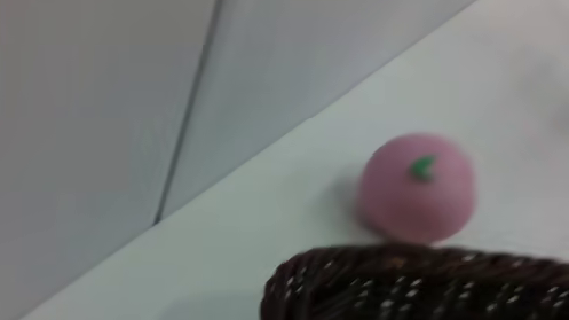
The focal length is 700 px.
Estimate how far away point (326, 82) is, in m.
0.468
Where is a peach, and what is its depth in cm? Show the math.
Location: (418, 187)
Endpoints: (360, 179), (474, 196)
Size in pixels = sqrt((474 - 360)**2 + (196 - 179)**2) = 115 px
Real size ~ 6.6 cm
Depth = focal length * real size / size in pixels = 700 * 6.6 / 115 = 40.2 cm
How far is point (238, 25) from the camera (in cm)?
31.6
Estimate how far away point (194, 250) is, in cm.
40.5
